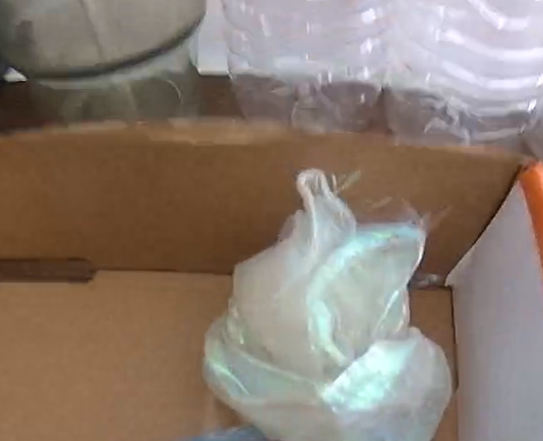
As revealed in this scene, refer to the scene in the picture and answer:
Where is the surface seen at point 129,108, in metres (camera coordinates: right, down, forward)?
(-0.049, -0.042, 0.215)

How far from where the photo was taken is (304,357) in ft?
0.451

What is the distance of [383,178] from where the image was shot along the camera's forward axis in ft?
0.533

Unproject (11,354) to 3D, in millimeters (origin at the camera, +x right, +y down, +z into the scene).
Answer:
(-88, 43, 192)

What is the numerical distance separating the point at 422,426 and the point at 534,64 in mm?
132

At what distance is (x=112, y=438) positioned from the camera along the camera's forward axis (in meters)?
0.176

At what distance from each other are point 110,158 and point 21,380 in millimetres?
82

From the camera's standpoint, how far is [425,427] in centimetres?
15.6

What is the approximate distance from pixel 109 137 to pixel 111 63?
0.169 ft

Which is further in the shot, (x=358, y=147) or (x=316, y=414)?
(x=358, y=147)

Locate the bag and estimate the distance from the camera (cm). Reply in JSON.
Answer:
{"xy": [325, 340], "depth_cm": 13.7}

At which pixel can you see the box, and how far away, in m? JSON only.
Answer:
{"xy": [69, 166], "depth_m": 0.166}

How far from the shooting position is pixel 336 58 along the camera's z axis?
210 millimetres

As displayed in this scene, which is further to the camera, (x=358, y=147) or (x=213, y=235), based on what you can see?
(x=213, y=235)

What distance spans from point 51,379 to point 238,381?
0.077 meters

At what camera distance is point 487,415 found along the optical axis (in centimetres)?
15.7

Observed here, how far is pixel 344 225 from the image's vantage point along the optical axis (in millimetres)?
149

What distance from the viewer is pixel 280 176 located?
16.7 cm
